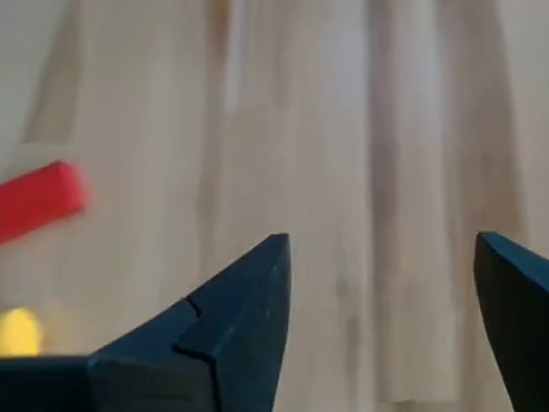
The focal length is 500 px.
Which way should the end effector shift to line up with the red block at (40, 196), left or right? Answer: Left!
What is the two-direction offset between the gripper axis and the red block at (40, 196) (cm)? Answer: Move 18.2 cm to the left and 5.8 cm down.
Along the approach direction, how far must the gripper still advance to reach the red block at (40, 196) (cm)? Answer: Still 16.1 cm.
